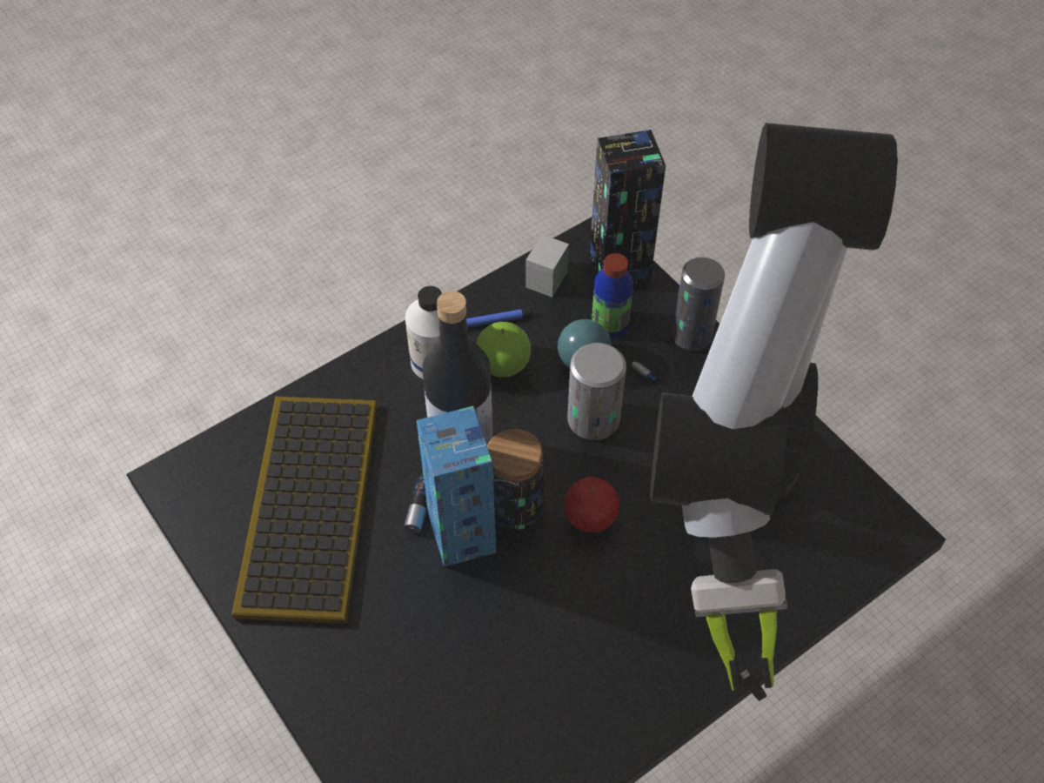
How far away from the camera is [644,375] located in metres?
1.58

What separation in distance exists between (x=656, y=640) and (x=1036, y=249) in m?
1.88

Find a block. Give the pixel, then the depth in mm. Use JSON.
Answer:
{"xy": [546, 265], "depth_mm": 1624}

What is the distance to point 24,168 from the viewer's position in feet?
9.77

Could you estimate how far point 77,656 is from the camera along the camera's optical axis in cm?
225.6

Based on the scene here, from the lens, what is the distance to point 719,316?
8.905 feet

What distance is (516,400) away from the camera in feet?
5.15

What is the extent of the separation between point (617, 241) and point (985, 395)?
132.5cm

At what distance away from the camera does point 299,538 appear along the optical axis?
1436mm

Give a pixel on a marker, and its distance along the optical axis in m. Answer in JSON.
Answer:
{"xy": [498, 317], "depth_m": 1.632}

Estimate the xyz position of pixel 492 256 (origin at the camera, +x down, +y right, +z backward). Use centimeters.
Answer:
(-31.1, -6.7, -281.5)

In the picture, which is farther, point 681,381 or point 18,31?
point 18,31

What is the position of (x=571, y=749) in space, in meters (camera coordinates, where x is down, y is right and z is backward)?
(0.382, 0.052, -1.309)

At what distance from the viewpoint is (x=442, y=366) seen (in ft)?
4.37

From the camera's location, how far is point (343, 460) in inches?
58.93

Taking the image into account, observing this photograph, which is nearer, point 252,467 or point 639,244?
point 252,467

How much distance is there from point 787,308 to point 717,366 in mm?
83

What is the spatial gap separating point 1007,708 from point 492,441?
4.330 ft
